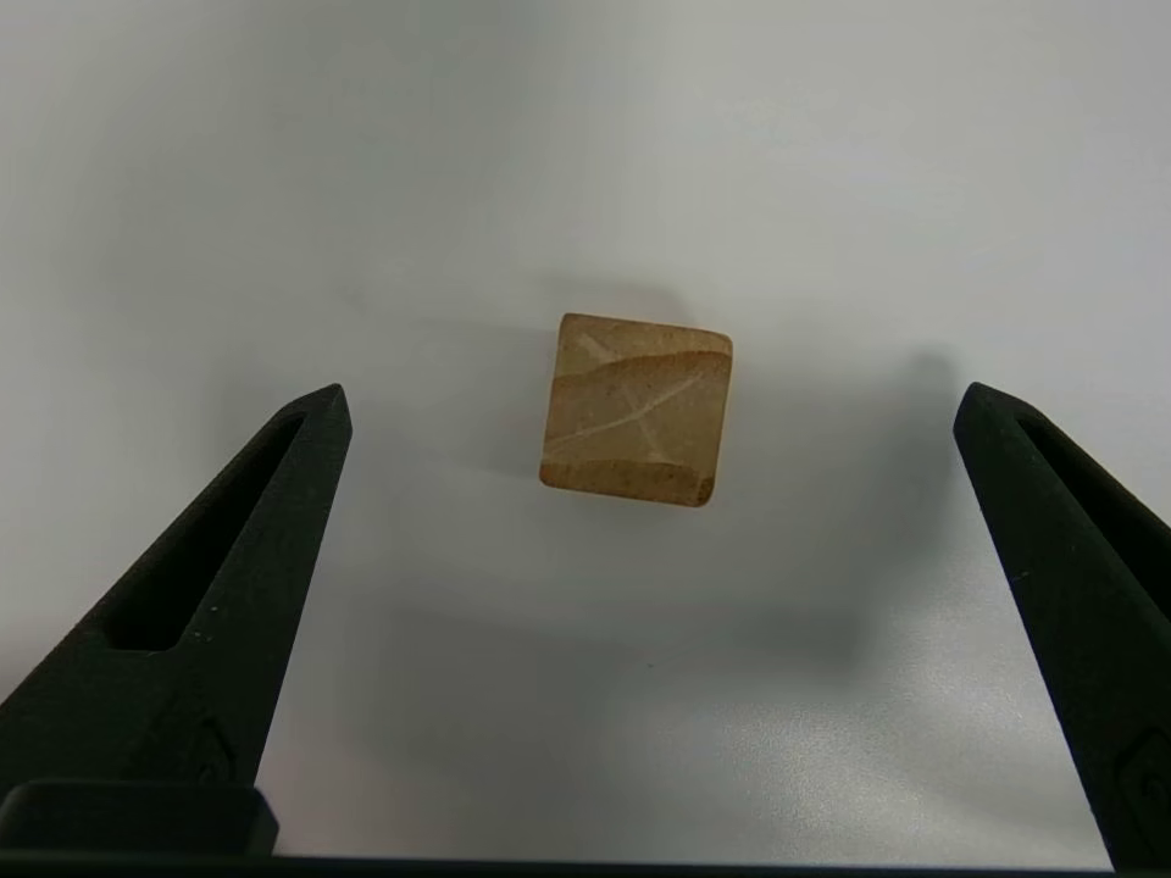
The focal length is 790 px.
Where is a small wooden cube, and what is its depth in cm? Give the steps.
Pixel: (637, 407)
Opposite edges: (624, 497), (649, 322)
Apparent size = √((649 − 624)² + (497 − 322)²) = 177 px
Actual size ≈ 2.5 cm
Depth = focal length × actual size / apparent size = 790 × 2.5 / 177 = 11.2 cm
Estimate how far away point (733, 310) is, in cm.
14.2
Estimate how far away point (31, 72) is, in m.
0.153
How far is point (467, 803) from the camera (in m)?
0.145
